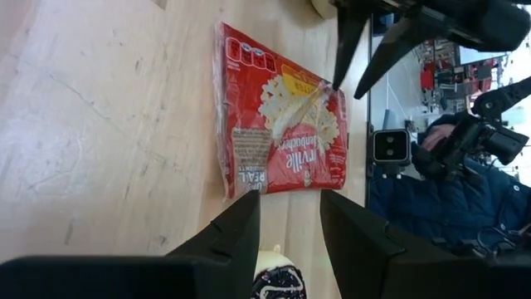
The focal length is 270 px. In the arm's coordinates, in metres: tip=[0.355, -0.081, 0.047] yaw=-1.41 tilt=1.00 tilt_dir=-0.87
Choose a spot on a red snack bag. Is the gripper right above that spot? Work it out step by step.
Red snack bag: at (283, 111)
Spot straight below the gripper: (196, 193)
Error right in the image ≈ 0.059 m
Error up in the image ≈ 0.054 m
Image right, in the arm's axes = (cos(yaw), sin(yaw)) = (cos(-1.41), sin(-1.41)) = (0.160, -0.987)
Image up, in the arm's axes = (-sin(yaw), cos(yaw)) = (0.987, 0.160)
Move = error right × image right + error up × image up = 0.059 × (0.160, -0.987) + 0.054 × (0.987, 0.160) = (0.063, -0.050) m
Target = tip + move = (0.355, -0.081) + (0.063, -0.050) = (0.418, -0.131) m
Distance to move = √(0.063² + (-0.050)²) = 0.080 m
Lined up (within 0.02 m)? 0.080 ≥ 0.02, so no
